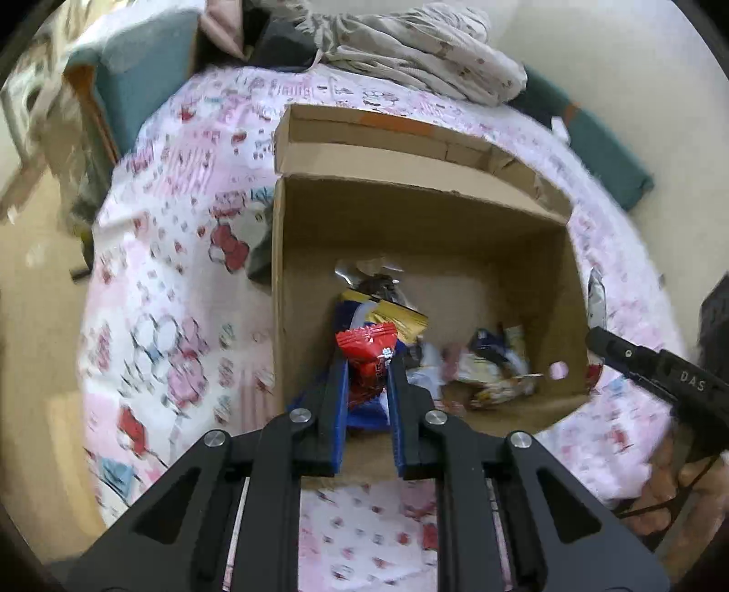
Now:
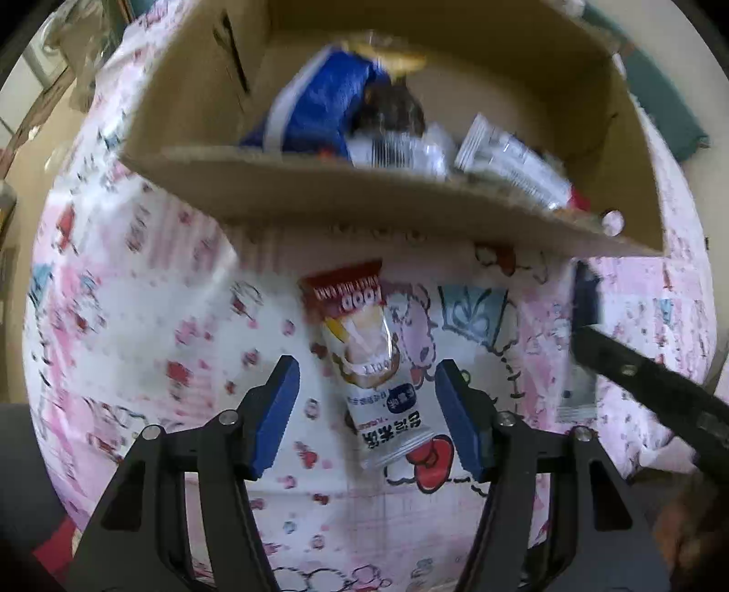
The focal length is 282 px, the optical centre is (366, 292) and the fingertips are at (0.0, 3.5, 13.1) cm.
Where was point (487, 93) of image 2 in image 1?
[460, 287]
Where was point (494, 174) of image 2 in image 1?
[471, 378]
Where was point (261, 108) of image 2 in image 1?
[294, 344]
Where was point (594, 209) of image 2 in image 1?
[545, 365]
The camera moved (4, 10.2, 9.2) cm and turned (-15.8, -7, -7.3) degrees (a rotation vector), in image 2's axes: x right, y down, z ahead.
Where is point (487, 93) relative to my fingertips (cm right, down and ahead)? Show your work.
Match in image 1: (460, 287)
Lens distortion: too large to triangulate
Estimated depth ≈ 17.8 cm
Right of the camera ≈ 10.3 cm
Down from the camera ≈ -16.9 cm
Offset = (right, down, depth) − fingertips = (10.3, -16.9, 17.8) − (0.0, 3.5, 13.1) = (10.3, -20.4, 4.7) cm
Is that point where the fingertips would close? no
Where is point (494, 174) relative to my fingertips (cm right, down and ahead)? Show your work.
Match in image 1: (471, 378)
Lens distortion: too large to triangulate
Estimated depth ≈ 15.1 cm
Right of the camera ≈ 8.0 cm
Down from the camera ≈ -7.3 cm
Offset = (right, down, depth) − fingertips = (8.0, -7.3, 15.1) − (0.0, 3.5, 13.1) = (8.0, -10.8, 2.0) cm
Is that point where the fingertips would close? no
